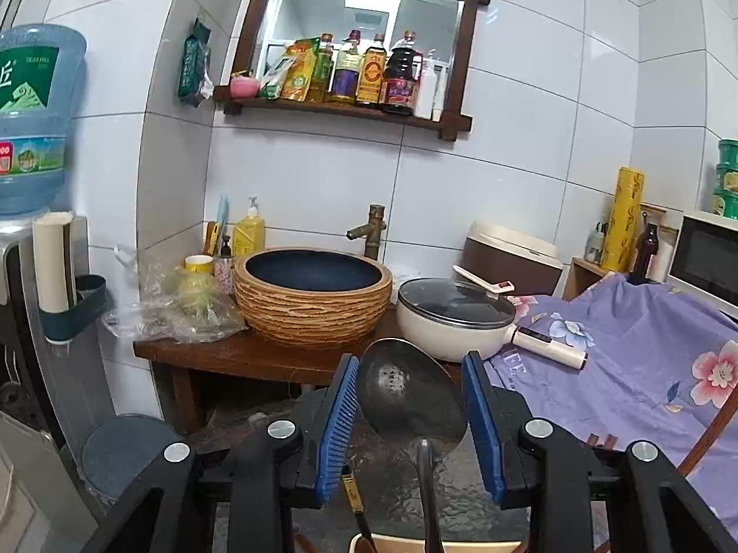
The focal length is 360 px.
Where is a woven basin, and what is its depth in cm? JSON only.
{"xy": [314, 297], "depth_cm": 68.0}
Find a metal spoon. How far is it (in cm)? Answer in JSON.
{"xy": [414, 402], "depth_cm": 12.3}
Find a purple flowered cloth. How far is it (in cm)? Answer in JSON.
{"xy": [677, 379], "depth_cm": 67.0}
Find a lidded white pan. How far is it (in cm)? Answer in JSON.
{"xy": [455, 320], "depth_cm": 73.7}
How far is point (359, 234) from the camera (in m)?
0.96
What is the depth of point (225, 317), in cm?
72.1
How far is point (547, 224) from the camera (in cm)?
120.6
